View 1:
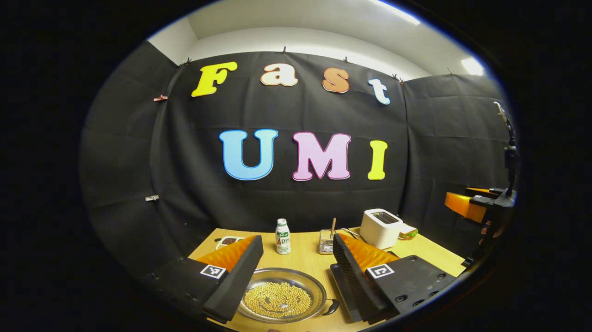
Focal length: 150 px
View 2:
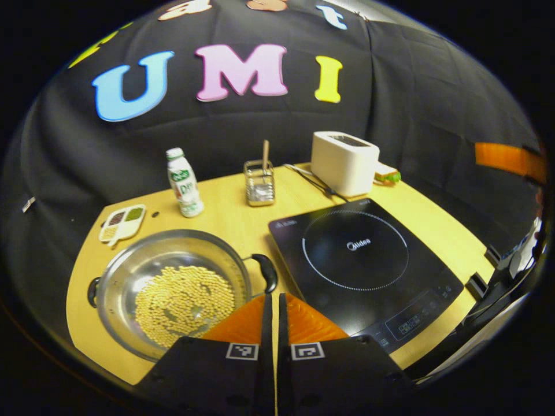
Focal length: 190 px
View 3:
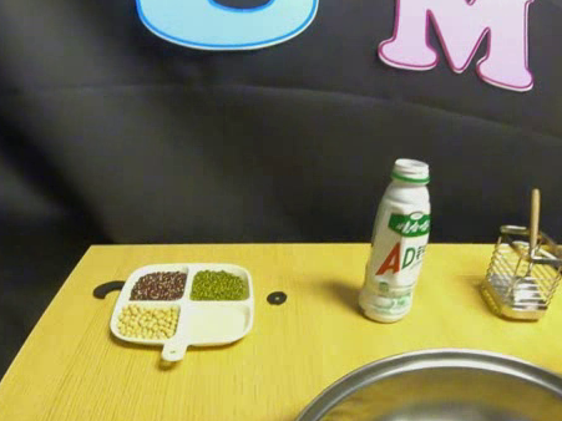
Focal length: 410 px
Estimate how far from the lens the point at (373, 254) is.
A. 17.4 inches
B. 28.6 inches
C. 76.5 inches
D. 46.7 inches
A. 17.4 inches
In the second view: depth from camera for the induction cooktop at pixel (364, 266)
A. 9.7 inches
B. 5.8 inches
A. 9.7 inches
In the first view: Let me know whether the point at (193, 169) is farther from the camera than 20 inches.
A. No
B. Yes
B. Yes
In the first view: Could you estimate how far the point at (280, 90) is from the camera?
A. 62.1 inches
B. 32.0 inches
B. 32.0 inches
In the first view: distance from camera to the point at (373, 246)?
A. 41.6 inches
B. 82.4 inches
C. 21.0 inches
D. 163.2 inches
C. 21.0 inches
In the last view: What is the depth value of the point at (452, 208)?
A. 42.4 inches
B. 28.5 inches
B. 28.5 inches
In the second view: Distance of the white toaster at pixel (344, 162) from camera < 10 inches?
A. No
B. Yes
A. No
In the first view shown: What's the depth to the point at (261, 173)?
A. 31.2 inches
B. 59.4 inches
A. 31.2 inches
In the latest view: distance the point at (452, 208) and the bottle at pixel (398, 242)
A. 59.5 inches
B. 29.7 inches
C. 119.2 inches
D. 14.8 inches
D. 14.8 inches
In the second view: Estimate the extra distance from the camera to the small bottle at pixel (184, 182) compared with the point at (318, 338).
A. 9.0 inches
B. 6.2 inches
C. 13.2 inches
C. 13.2 inches
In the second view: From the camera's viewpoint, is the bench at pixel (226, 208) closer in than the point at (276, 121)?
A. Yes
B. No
A. Yes
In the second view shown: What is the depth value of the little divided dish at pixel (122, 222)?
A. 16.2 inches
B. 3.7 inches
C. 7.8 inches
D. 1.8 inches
A. 16.2 inches
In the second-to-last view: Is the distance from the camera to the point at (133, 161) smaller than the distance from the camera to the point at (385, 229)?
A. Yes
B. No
B. No
